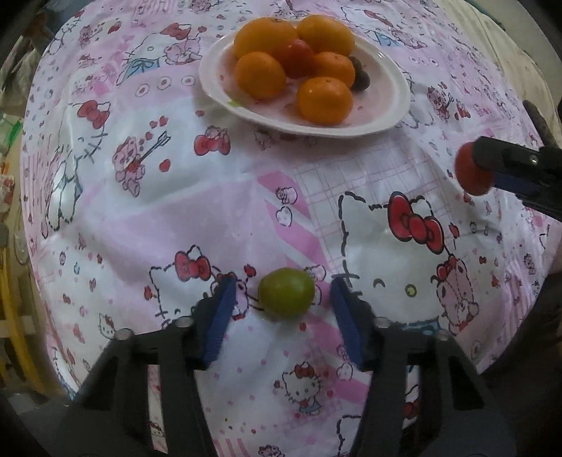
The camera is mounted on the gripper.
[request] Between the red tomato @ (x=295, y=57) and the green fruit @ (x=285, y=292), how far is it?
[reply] ~6.7in.
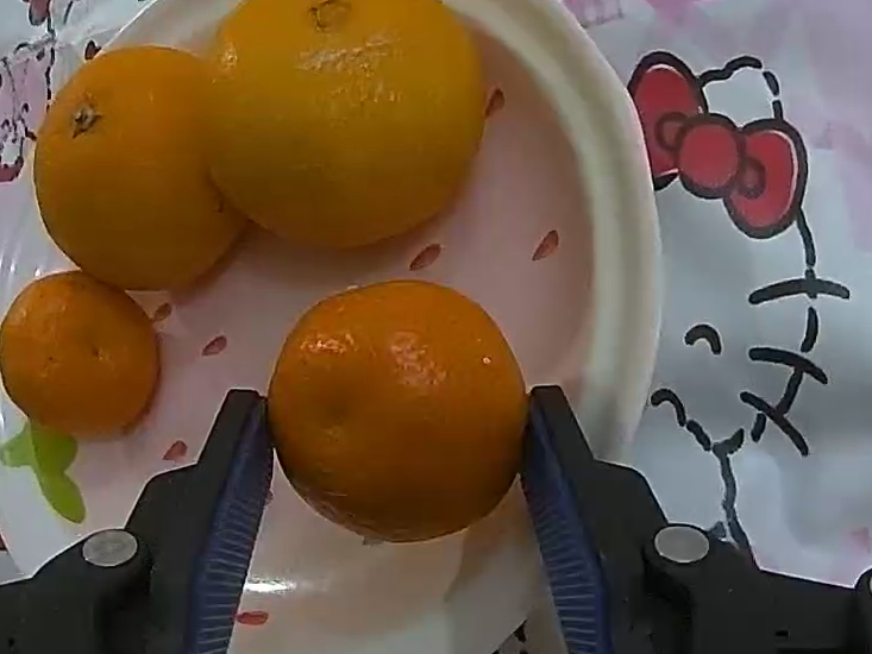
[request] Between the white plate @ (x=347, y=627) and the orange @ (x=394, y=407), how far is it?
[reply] ~2.7in.
